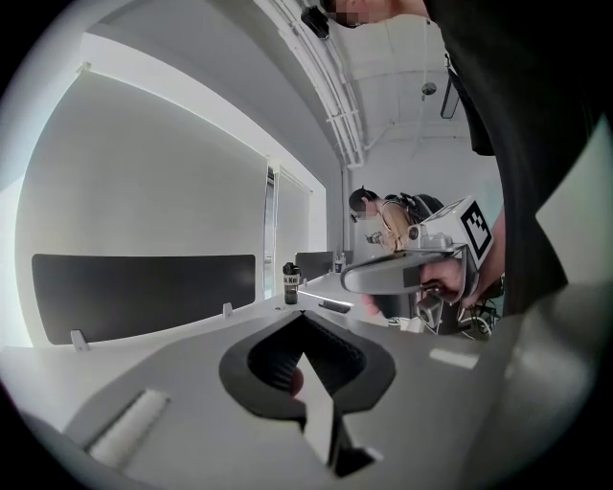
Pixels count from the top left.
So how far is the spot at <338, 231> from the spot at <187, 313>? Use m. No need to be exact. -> 2.01 meters
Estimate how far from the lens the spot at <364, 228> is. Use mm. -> 2635 millimeters
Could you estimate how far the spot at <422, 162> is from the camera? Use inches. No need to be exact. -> 86 inches
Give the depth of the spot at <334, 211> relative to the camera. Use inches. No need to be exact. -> 78 inches
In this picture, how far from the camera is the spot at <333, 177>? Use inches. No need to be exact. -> 79 inches
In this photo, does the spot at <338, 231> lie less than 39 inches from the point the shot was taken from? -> No
